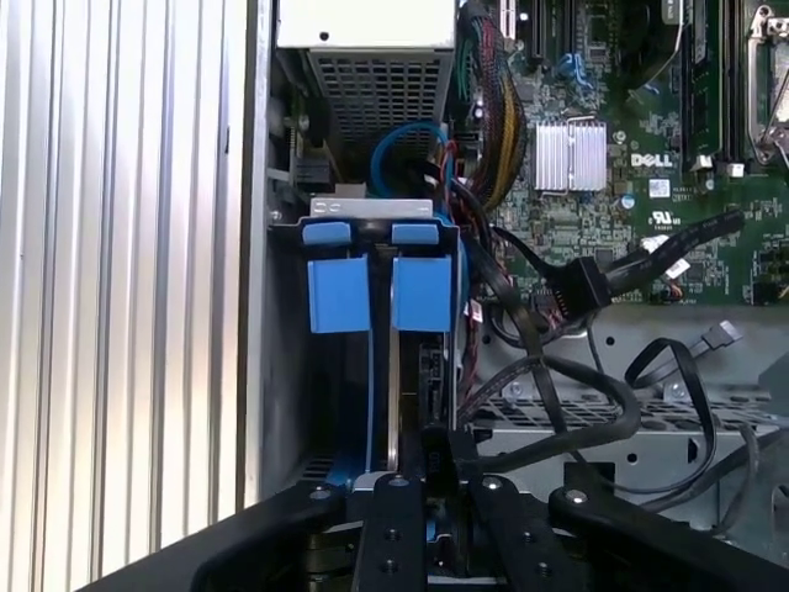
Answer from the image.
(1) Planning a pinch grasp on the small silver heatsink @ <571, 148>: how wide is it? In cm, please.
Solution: About 4.5 cm.
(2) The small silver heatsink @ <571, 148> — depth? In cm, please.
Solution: Roughly 30.1 cm.
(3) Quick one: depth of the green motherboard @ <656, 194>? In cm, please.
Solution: 30.7 cm or so.
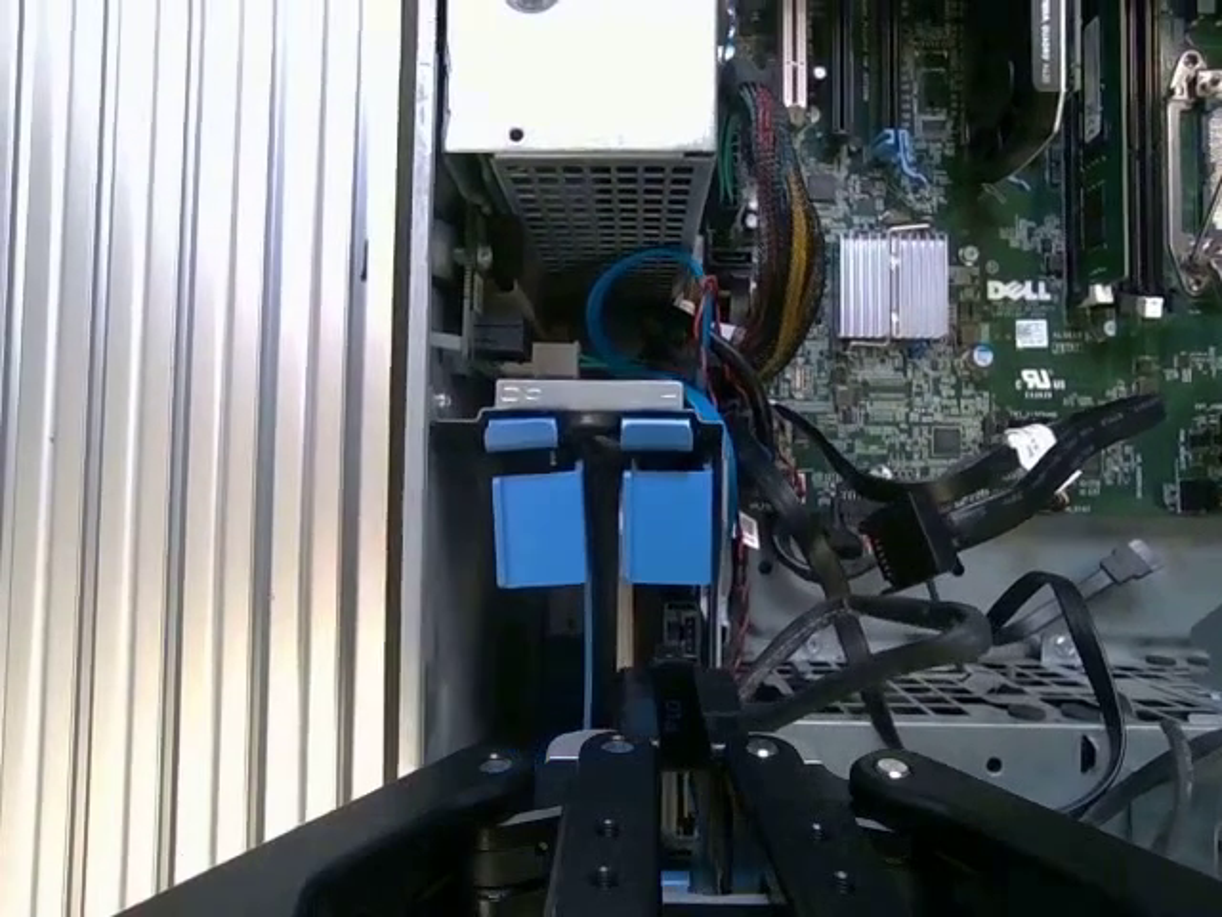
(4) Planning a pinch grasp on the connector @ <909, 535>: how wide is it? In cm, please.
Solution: About 1.3 cm.
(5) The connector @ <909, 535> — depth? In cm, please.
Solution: Roughly 12.8 cm.
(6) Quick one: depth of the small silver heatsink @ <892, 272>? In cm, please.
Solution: 30.2 cm or so.
